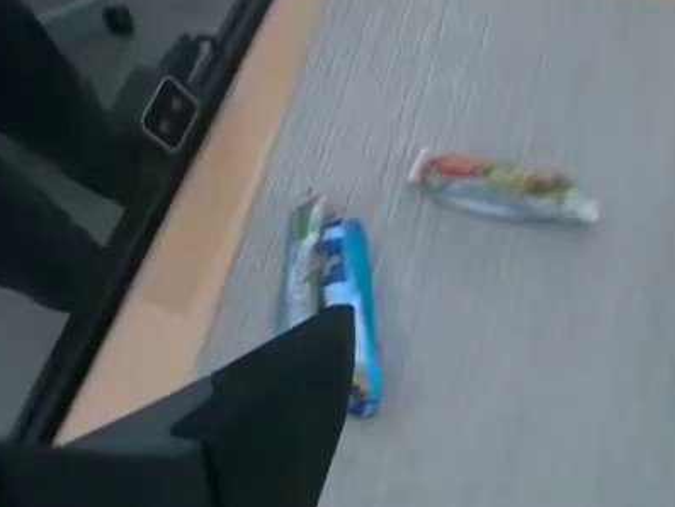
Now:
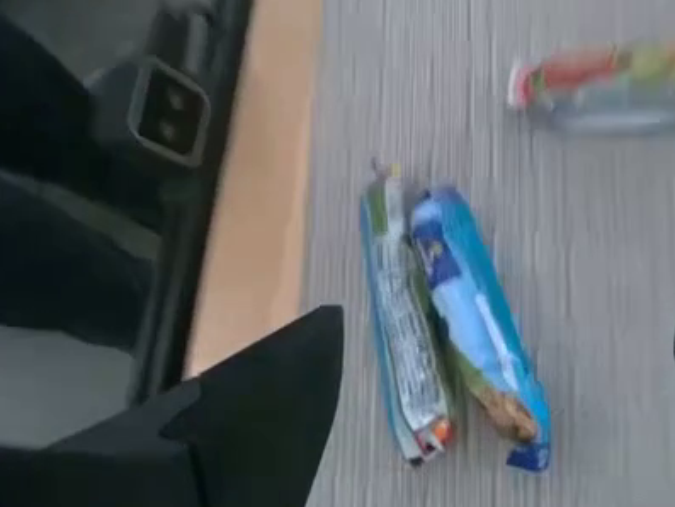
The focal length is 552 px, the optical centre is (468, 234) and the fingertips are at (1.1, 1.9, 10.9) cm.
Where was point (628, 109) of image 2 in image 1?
[485, 202]
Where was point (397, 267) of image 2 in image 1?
[305, 265]
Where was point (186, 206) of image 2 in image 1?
[158, 181]
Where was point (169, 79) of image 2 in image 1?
[175, 89]
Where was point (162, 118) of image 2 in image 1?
[162, 115]
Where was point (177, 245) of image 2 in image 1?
[144, 212]
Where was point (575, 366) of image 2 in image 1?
[408, 357]
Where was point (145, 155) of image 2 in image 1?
[143, 140]
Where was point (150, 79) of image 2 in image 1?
[161, 87]
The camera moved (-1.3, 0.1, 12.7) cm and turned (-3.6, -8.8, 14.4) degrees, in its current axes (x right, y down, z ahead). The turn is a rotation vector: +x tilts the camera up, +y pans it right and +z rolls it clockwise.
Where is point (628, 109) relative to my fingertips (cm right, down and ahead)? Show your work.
Same point in image 1: (485, 202)
Lens distortion: small
Corrected for the turn = (485, 202) rotated by (3.6, 8.8, -14.4) degrees = (557, 152)
Parallax in x = 557 − 628 = -71 px
Pixels from centre = 557 − 468 = 89 px
Depth = (focal length × move right − pixels from centre × move ahead) / parallax = (552 × (-1.3) − 89 × 12.7) / (-71) = (-717.6 − 1130.3) / (-71) = -1847.9 / (-71) = 26.0 cm
Right of the camera = (x − centre x) × depth / focal length = (628 − 468) × 26.0 / 552 = 7.5 cm
Down from the camera = (y − centre y) × depth / focal length = (109 − 234) × 26.0 / 552 = -5.9 cm
Offset = (right, down, depth) − fingertips = (7.5, -5.9, 26.0) − (1.1, 1.9, 10.9) = (6.4, -7.8, 15.1) cm
Would the fingertips close on that exact spot? no
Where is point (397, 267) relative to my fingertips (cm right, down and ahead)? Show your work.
Same point in image 1: (305, 265)
Lens distortion: small
Corrected for the turn = (305, 265) rotated by (3.6, 8.8, -14.4) degrees = (401, 258)
Parallax in y = 258 − 267 = -9 px, too small to triangulate
Depth ≈ 25.3 cm
Right of the camera = (x − centre x) × depth / focal length = (397 − 468) × 25.3 / 552 = -3.3 cm
Down from the camera = (y − centre y) × depth / focal length = (267 − 234) × 25.3 / 552 = 1.5 cm
Offset = (right, down, depth) − fingertips = (-3.3, 1.5, 25.3) − (1.1, 1.9, 10.9) = (-4.4, -0.4, 14.4) cm
Would the fingertips close on that exact spot? no
